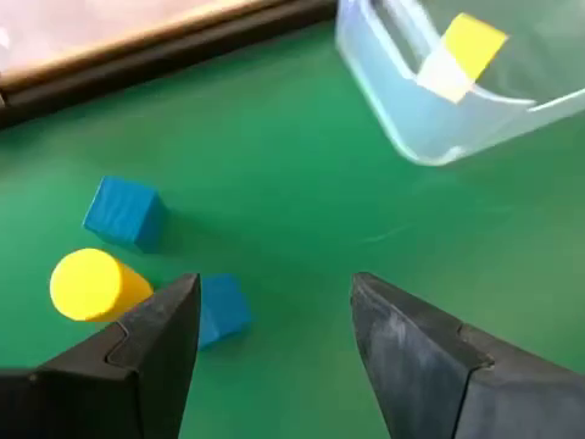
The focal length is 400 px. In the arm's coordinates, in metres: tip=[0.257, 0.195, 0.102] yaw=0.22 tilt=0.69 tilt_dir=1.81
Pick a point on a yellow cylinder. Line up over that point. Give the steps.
Yellow cylinder: pixel (95, 284)
Where the gripper would land: (266, 326)
Gap right in the image ≈ -0.071 m
Gap up in the image ≈ 0.012 m
Image right, in the arm's axes = (cos(yaw), sin(yaw)) = (cos(0.22), sin(0.22)) = (0.976, 0.218)
Image up, in the arm's axes = (-sin(yaw), cos(yaw)) = (-0.218, 0.976)
Move = gap right × image right + gap up × image up = -0.071 × (0.976, 0.218) + 0.012 × (-0.218, 0.976) = (-0.072, -0.004) m
New position = tip + move = (0.257, 0.195) + (-0.072, -0.004) = (0.185, 0.191) m
Length of the move = √((-0.072)² + (-0.004)²) = 0.072 m
Lined up before the move (within 0.02 m)? 0.072 ≥ 0.02, so no
